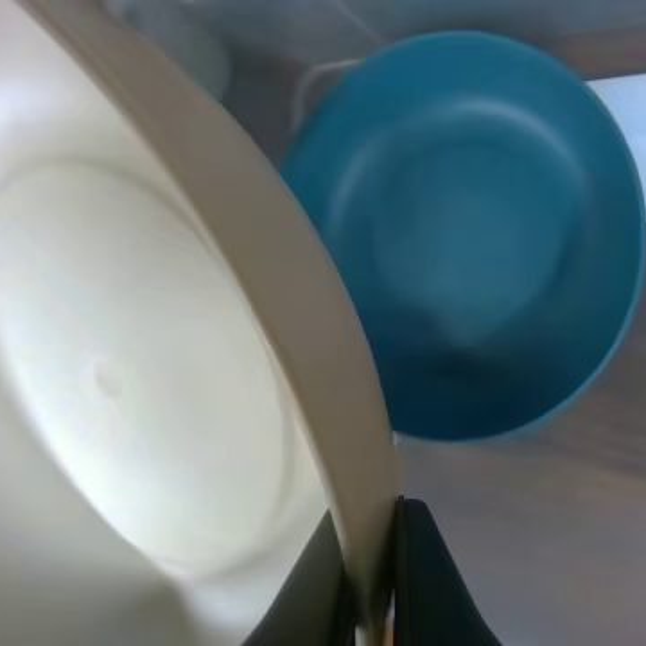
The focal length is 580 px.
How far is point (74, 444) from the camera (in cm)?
18.5
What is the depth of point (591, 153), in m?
0.273
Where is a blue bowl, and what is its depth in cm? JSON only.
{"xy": [460, 171], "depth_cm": 32.9}
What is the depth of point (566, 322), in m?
0.292
